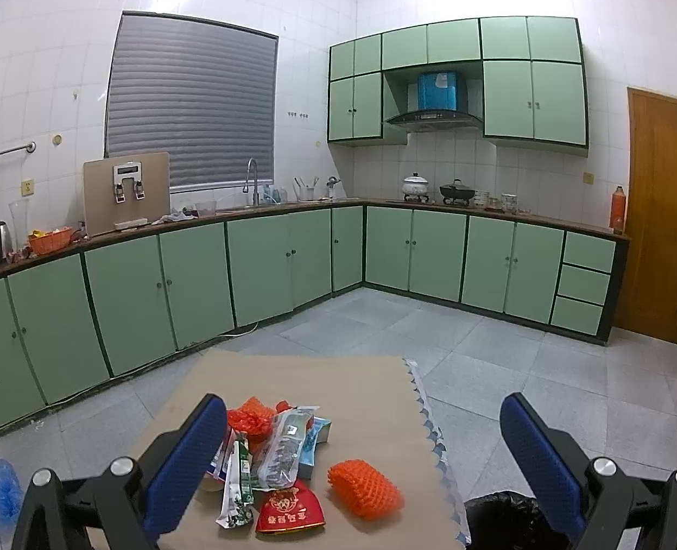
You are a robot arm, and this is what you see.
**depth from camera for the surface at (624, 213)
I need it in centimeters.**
Somewhere near 177.9 cm.

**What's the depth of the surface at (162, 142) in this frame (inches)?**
It's about 77.0 in away.

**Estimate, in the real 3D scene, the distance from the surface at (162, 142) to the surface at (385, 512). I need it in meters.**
The distance is about 2.401 m.

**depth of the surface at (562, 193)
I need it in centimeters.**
It's about 223.5 cm away.

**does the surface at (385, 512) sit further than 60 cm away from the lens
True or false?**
False

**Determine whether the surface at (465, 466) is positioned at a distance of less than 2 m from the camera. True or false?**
True

